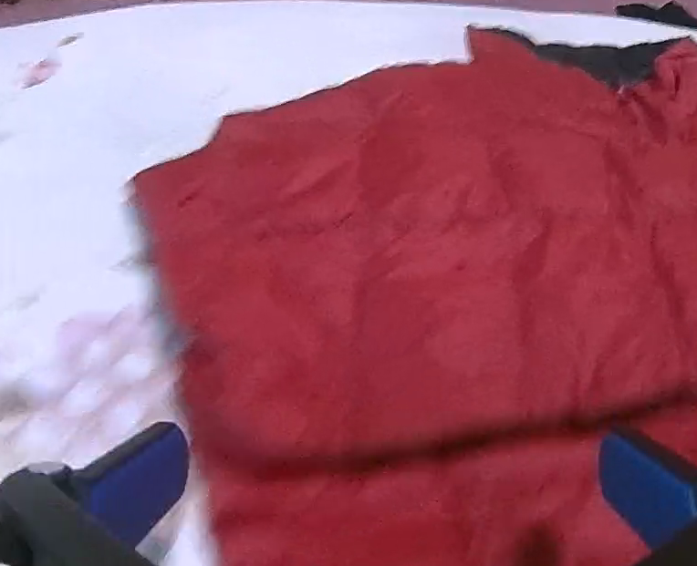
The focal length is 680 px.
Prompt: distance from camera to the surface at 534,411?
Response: Approximately 7.9 inches.

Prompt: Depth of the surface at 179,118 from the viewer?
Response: Approximately 16.4 inches.

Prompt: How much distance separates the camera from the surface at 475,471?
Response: Approximately 7.6 inches.

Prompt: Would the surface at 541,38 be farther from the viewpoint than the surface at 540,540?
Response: Yes.

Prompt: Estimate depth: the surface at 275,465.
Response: Approximately 7.6 inches.

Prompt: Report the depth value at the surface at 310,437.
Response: Approximately 7.8 inches.

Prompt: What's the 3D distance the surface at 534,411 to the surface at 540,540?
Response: Approximately 1.6 inches.

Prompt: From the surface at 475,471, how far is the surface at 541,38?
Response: Approximately 17.2 inches.

